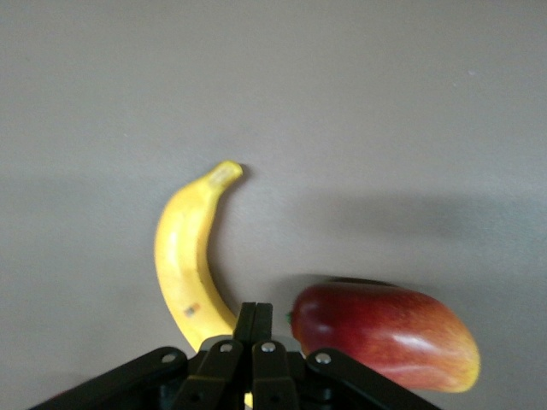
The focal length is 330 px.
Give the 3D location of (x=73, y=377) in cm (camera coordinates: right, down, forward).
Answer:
(-17.7, 14.8, 28.7)

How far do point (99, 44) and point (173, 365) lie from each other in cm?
28.9

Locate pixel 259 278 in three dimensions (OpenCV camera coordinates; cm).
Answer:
(-1.3, 5.5, 26.2)

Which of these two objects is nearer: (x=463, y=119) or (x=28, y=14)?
(x=463, y=119)

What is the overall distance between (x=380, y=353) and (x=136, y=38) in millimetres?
304

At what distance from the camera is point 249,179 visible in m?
0.263

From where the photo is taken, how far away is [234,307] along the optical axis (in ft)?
0.870

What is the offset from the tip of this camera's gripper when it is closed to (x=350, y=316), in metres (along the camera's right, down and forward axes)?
(0.055, 0.003, 0.035)

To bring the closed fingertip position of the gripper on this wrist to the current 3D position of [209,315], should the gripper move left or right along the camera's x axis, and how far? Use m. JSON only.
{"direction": "left", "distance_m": 0.036}

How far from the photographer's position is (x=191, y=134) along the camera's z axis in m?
0.271

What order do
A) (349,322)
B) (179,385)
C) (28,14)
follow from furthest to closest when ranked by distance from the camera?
(28,14)
(349,322)
(179,385)

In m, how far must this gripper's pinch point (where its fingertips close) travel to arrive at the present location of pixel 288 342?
0.036

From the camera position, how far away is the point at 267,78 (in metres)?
0.261

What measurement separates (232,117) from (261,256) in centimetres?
11.3

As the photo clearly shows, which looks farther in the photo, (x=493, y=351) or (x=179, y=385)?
(x=493, y=351)

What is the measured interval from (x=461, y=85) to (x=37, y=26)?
1.184 feet

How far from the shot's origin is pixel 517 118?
23.2cm

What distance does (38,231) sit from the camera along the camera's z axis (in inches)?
11.55

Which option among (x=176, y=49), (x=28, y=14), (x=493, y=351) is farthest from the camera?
(x=28, y=14)

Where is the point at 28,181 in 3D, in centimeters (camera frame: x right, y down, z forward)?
(-22.3, -2.4, 29.5)

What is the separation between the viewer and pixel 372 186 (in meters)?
0.247

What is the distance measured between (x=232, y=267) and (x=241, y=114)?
0.402 feet

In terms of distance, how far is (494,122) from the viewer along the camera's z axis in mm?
234

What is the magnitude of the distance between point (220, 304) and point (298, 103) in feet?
0.540

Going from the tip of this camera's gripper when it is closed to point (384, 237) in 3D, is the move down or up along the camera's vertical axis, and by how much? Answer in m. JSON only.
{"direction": "up", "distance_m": 0.041}

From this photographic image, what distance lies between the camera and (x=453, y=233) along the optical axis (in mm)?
238

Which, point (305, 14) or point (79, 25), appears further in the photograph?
point (79, 25)
